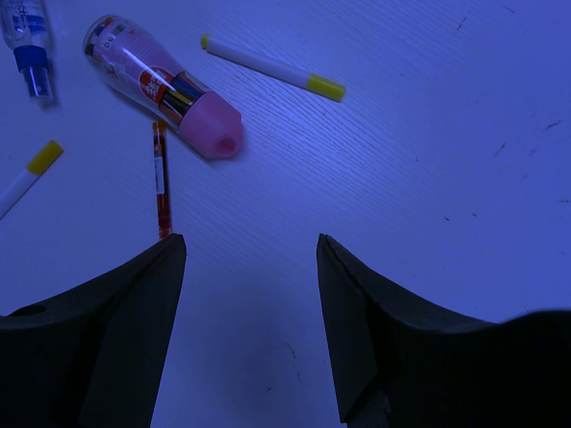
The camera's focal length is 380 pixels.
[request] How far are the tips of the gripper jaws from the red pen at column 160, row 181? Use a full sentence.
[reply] The red pen at column 160, row 181 is located 17.7 cm from the end effector's fingertips.
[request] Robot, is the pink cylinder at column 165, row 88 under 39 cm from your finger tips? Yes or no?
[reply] yes
